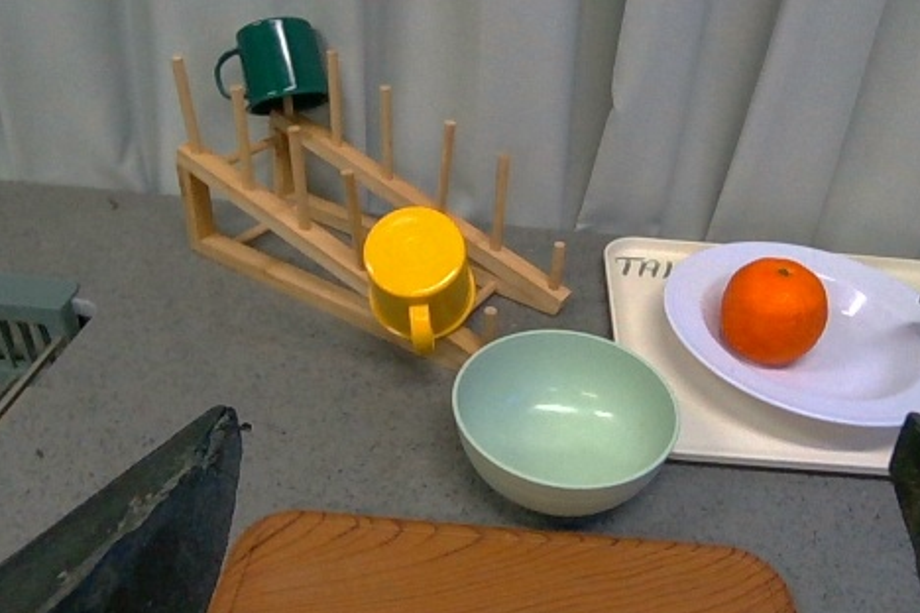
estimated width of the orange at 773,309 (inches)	2.9
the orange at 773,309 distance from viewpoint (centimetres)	55.8
